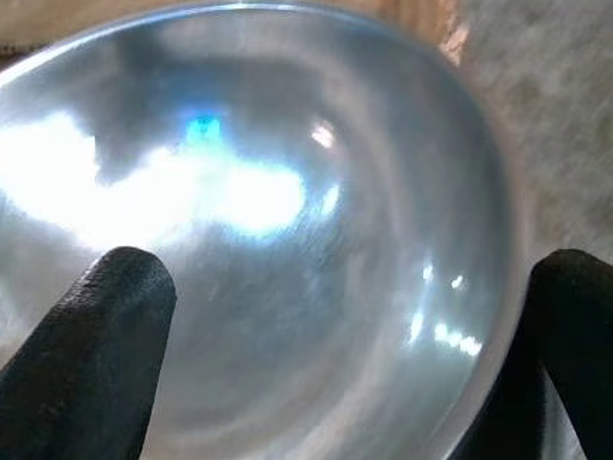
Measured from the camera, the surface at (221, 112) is 17.2 cm away.
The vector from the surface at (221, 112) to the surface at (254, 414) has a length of 8.7 cm.
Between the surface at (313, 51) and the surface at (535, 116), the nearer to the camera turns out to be the surface at (313, 51).
